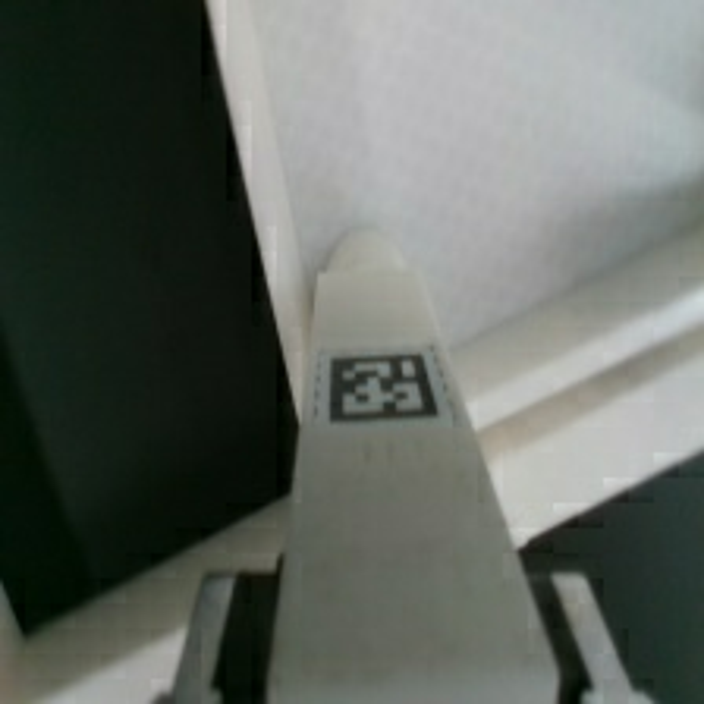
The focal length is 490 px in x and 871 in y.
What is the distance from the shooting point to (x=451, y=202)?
6.94 inches

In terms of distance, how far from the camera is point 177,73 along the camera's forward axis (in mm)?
167

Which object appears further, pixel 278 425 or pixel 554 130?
pixel 278 425

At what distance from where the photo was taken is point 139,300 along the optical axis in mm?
183

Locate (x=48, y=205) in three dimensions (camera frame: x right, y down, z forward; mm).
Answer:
(-108, -28, 175)

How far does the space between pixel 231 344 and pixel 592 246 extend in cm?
13.5

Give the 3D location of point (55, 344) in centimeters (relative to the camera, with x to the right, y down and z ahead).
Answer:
(-11.3, 0.0, 18.6)

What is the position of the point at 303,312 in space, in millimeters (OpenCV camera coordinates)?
(-18, -6, 167)

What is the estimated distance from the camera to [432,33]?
0.164 meters

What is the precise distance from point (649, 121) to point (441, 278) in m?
0.076

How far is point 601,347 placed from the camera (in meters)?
0.165

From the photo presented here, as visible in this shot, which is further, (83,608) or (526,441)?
(83,608)

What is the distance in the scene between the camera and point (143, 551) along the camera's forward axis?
205 mm

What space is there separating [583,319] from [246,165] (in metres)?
0.116

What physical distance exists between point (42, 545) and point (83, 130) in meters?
0.100

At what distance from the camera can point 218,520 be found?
20.3cm

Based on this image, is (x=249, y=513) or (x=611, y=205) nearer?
(x=611, y=205)

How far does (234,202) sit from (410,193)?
0.205 feet

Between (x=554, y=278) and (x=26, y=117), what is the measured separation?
188mm

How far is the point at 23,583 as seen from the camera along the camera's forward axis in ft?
0.679

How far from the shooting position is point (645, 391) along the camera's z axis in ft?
0.544

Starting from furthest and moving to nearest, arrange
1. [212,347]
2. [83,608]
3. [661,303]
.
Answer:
[83,608] → [212,347] → [661,303]

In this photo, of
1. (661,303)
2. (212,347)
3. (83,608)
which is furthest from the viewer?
(83,608)
